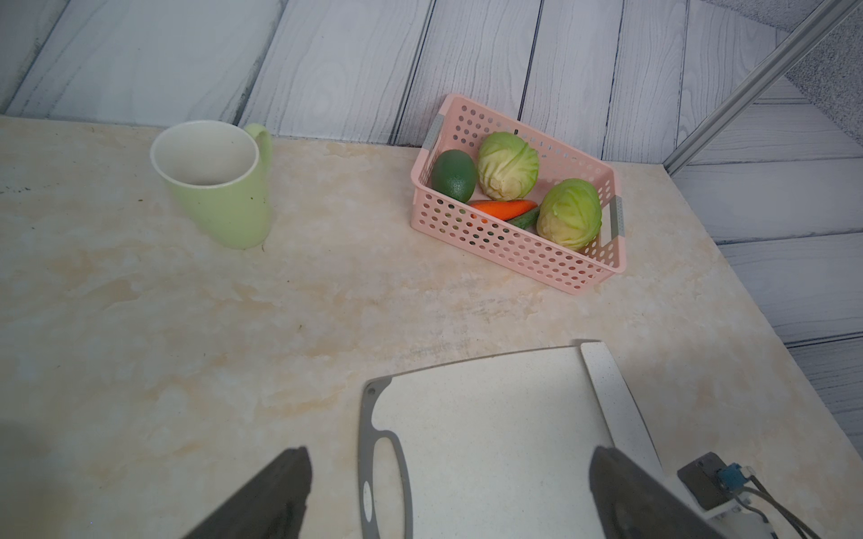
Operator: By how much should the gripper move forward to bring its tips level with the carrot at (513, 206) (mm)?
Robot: approx. 390 mm
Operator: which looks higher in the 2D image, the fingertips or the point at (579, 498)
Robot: the fingertips
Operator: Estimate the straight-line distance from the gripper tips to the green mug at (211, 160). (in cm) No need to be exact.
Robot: approx. 34 cm
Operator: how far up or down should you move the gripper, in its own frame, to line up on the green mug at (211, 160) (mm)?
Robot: up: 54 mm
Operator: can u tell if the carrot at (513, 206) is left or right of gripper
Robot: right
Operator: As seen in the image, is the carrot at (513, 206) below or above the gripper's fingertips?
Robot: above
